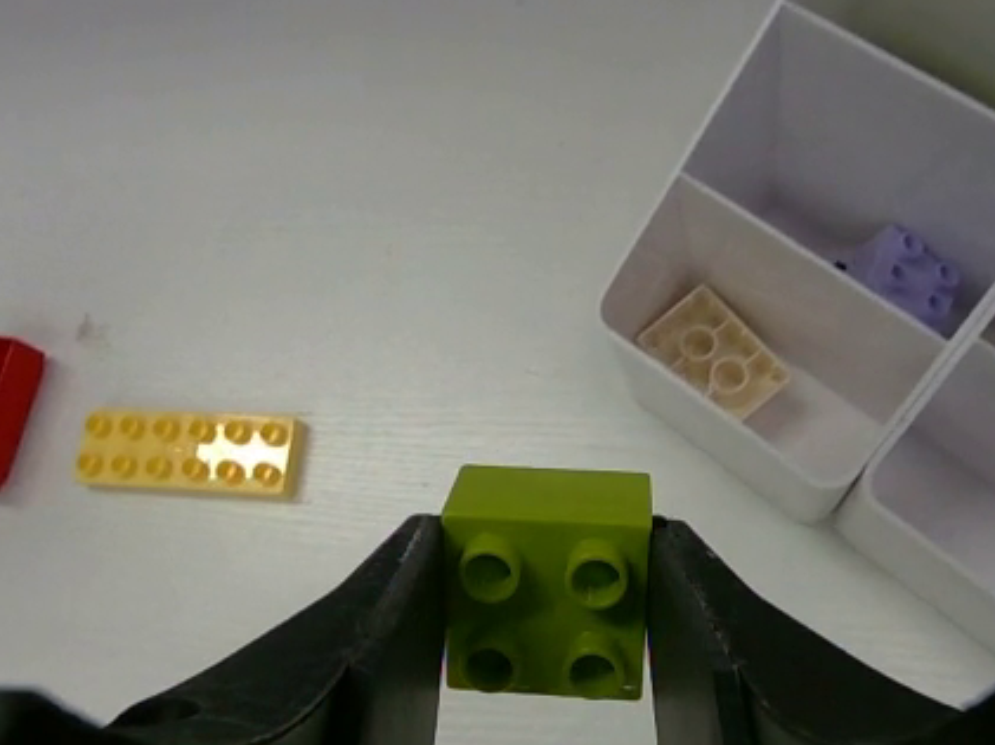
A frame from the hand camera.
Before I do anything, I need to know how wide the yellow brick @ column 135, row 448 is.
31 mm or so.
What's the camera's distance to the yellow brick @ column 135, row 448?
Looks like 378 mm.
